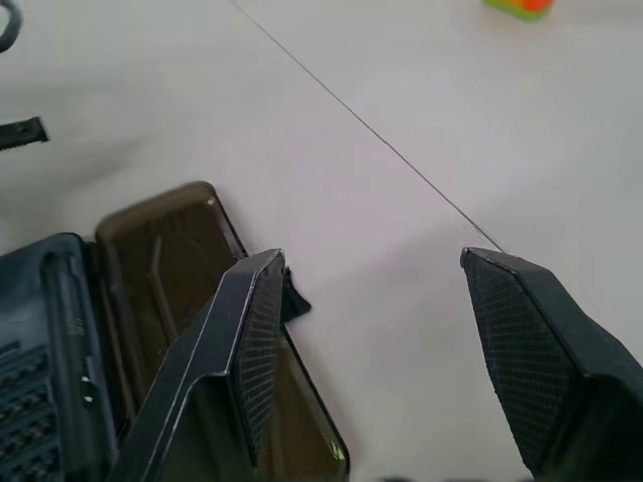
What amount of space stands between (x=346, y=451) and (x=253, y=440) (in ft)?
0.423

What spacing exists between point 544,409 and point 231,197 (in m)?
0.257

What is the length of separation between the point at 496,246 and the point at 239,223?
0.172 metres

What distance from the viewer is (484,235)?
26.1 centimetres

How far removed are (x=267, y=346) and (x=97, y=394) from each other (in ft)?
0.540

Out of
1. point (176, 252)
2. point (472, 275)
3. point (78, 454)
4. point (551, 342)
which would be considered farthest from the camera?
point (176, 252)

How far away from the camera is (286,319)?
0.744 ft

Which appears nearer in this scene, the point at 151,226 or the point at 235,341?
the point at 235,341

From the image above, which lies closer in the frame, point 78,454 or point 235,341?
point 235,341

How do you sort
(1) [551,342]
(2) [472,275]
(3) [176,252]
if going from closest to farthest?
1. (1) [551,342]
2. (2) [472,275]
3. (3) [176,252]

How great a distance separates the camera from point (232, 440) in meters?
0.065

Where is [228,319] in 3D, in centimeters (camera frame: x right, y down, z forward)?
(-1.5, 1.4, 6.9)

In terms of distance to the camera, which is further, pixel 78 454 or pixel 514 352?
pixel 78 454

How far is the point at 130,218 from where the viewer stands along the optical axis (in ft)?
0.879

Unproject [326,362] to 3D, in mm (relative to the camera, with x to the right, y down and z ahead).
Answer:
(5, 65, 211)

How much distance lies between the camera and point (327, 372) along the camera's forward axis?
20.8 centimetres

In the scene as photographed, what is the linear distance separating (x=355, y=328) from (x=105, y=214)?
7.94 inches

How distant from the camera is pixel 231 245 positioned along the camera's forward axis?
0.836 feet

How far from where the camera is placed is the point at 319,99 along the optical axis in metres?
0.365

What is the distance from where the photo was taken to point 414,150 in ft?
1.040

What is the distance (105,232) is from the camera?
263mm

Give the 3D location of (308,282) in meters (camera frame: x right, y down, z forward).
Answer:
(-0.004, 0.026, 0.243)

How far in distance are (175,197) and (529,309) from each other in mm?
251
